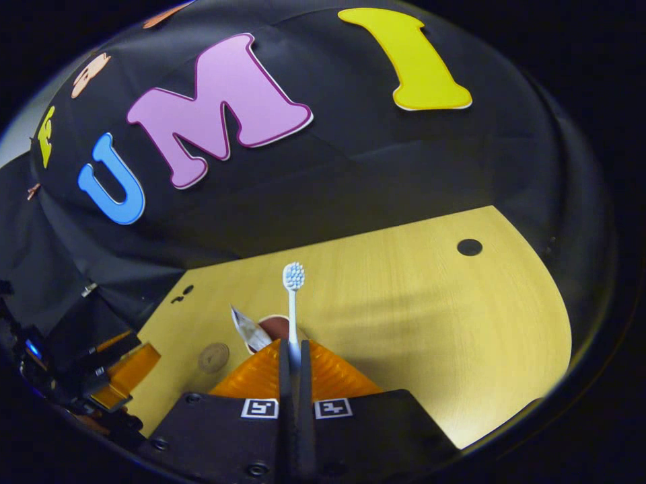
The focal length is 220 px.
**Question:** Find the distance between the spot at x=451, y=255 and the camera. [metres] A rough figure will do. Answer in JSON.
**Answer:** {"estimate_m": 0.37}

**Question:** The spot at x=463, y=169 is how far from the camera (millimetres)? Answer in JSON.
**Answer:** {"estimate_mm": 380}

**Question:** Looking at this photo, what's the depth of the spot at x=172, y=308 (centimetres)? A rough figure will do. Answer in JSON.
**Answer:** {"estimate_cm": 58}

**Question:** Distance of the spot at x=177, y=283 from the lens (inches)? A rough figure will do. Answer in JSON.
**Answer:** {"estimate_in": 29}

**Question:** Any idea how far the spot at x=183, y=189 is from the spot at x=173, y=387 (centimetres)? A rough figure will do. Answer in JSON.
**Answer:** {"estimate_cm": 55}

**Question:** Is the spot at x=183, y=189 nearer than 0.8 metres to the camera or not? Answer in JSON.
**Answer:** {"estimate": true}

